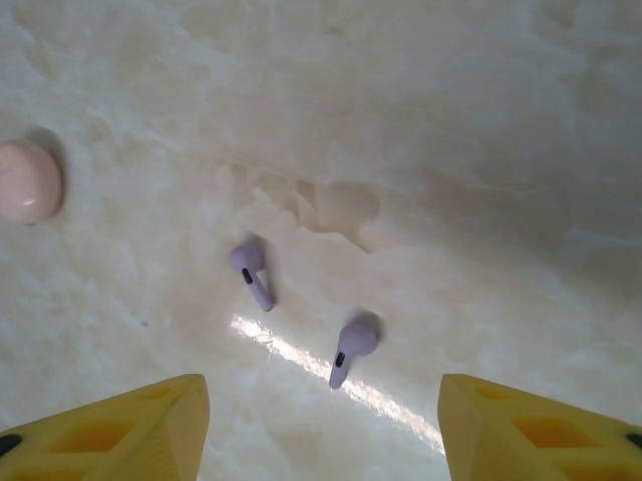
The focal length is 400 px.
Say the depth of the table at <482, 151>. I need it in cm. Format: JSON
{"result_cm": 15.2}
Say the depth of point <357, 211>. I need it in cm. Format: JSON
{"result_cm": 17.1}
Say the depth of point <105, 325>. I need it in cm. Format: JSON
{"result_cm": 22.9}
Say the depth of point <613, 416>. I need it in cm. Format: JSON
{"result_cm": 14.3}
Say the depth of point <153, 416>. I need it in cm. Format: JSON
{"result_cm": 7.0}
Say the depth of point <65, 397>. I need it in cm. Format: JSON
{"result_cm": 24.5}
